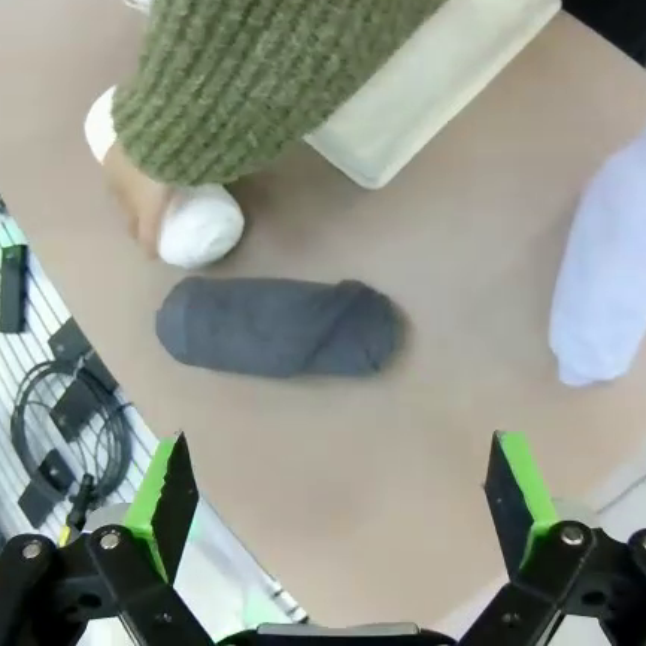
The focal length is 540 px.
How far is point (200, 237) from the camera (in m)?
0.469
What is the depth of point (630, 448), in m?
0.397
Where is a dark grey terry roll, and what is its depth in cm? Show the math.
Position in the image: (249, 325)
Opposite edges: (157, 326), (400, 330)
Apparent span = √((400 - 157)² + (330 - 326)²) = 243 px
Actual span ≈ 20.9 cm
Distance = focal length × actual span / apparent span = 540 × 20.9 / 243 = 46.4 cm
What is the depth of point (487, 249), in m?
0.451
